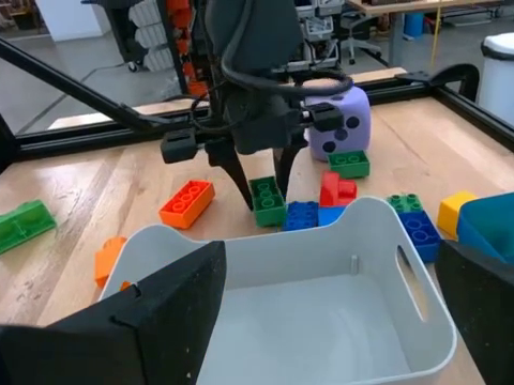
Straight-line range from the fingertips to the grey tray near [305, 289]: 196mm.
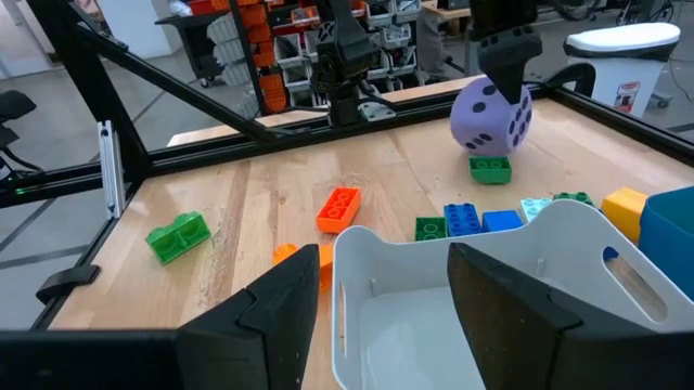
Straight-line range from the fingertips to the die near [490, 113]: 377mm.
